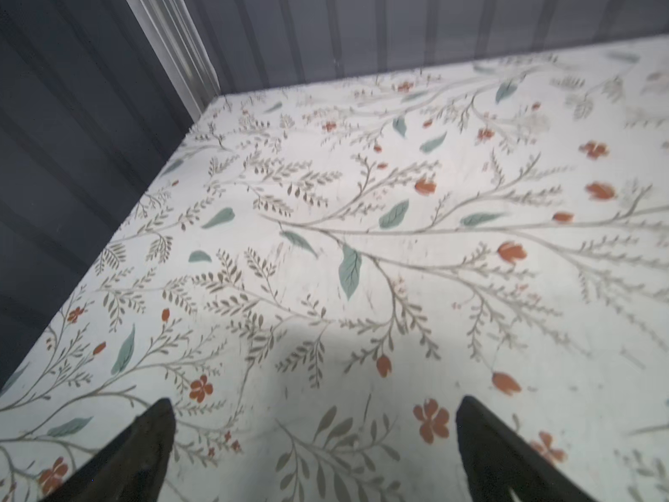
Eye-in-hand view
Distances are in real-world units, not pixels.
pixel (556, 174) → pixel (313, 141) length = 198 millimeters
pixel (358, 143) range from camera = 271 millimeters
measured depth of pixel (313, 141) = 286 millimeters
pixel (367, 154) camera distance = 259 millimeters
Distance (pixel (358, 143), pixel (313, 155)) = 44 millimeters
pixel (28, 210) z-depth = 237 millimeters
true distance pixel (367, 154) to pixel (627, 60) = 237 millimeters
